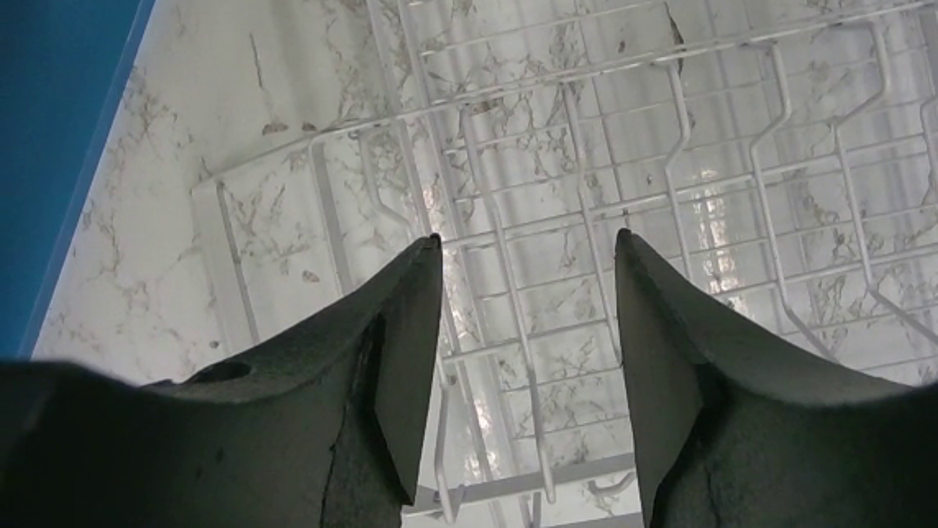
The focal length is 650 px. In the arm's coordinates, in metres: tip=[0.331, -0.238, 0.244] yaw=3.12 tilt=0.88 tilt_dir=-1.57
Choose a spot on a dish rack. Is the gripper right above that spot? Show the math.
Dish rack: pixel (661, 13)
Where the gripper would land: (542, 203)
Offset right in the picture ≈ 0.070 m
Offset up in the picture ≈ 0.110 m
Picture right, in the arm's axes = (cos(yaw), sin(yaw)) = (cos(3.12), sin(3.12)) = (-1.000, 0.022)
Picture up, in the arm's axes = (-sin(yaw), cos(yaw)) = (-0.022, -1.000)
Move = offset right · picture right + offset up · picture up = 0.070 · (-1.000, 0.022) + 0.110 · (-0.022, -1.000) = (-0.072, -0.108) m
Goal = tip + move = (0.331, -0.238) + (-0.072, -0.108) = (0.259, -0.346) m
Distance to move = √((-0.072)² + (-0.108)²) = 0.130 m
Lined up (within 0.02 m)? 0.130 ≥ 0.02, so no
